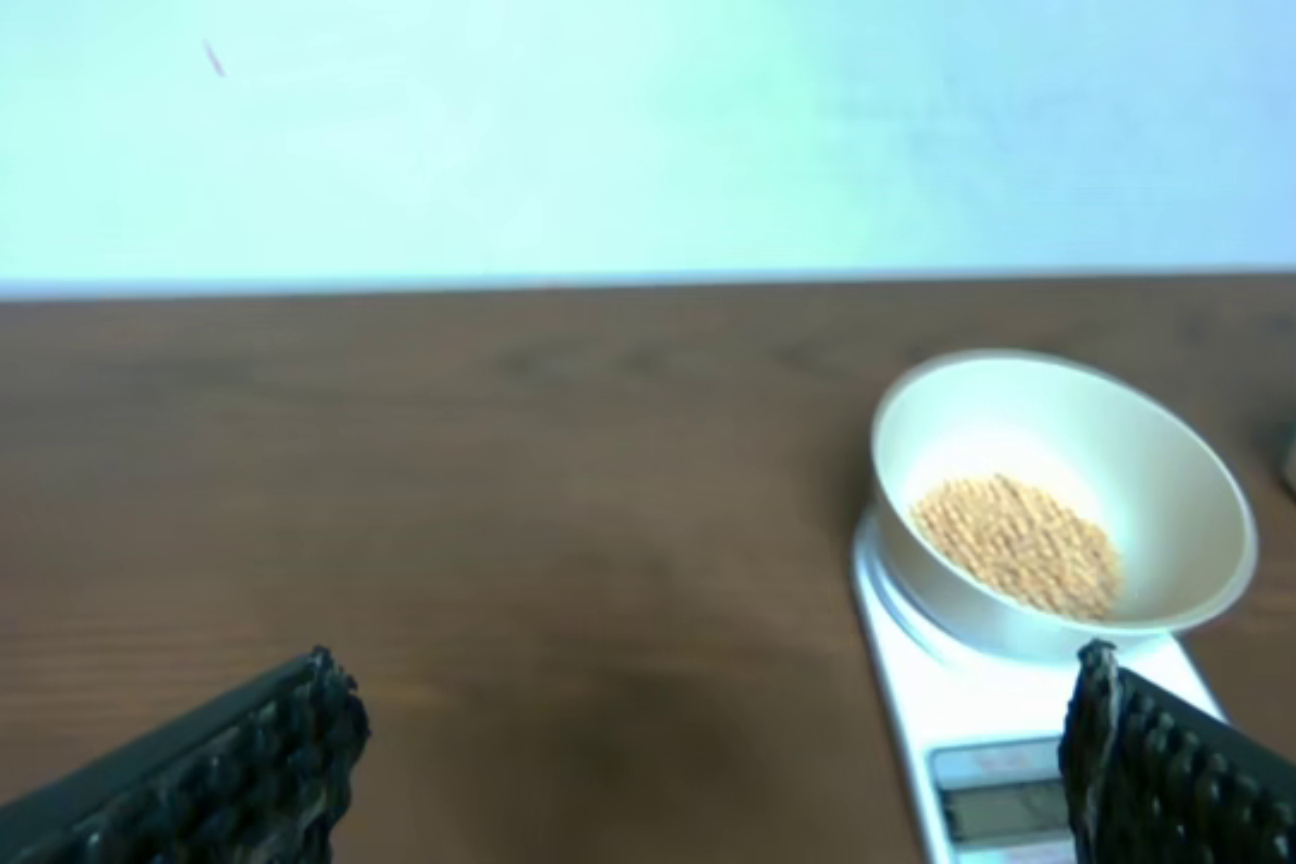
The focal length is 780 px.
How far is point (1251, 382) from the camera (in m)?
0.58
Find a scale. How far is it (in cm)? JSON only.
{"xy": [978, 704], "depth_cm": 35.2}
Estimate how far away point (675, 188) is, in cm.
56.2
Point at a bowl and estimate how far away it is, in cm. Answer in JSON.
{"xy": [1018, 416], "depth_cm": 41.4}
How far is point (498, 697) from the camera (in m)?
0.36
